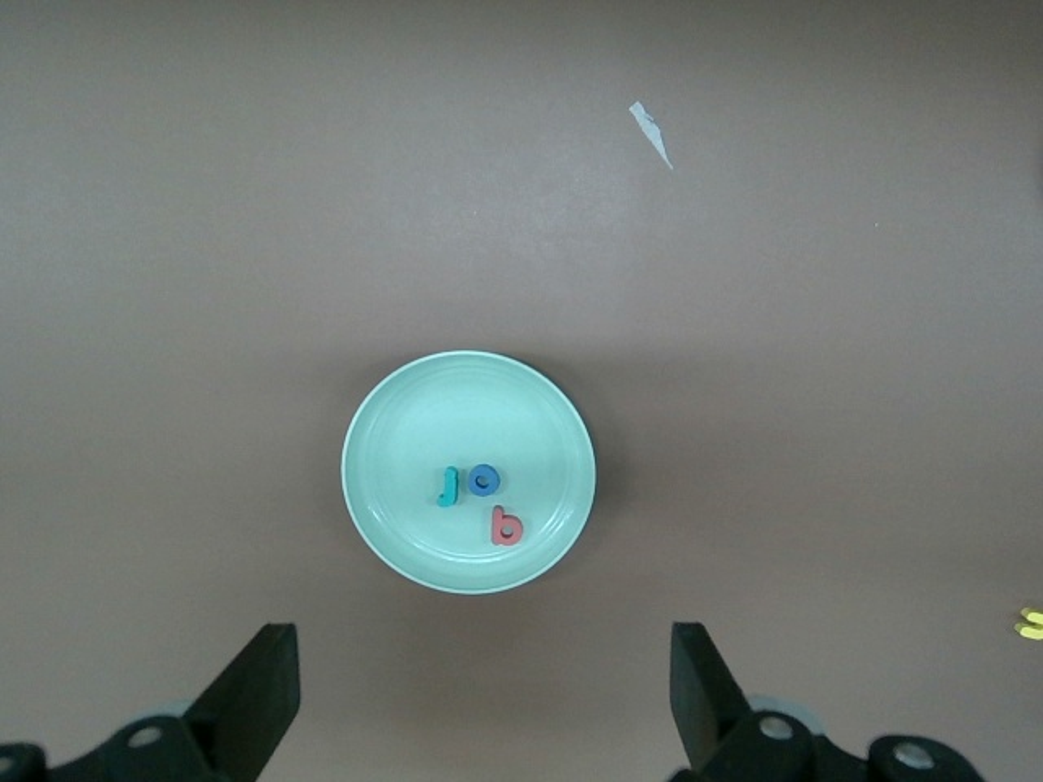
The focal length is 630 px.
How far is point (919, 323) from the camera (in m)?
0.486
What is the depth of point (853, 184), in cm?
46.8
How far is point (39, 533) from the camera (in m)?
0.539
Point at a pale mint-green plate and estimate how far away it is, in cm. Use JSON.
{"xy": [465, 408], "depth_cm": 50.5}
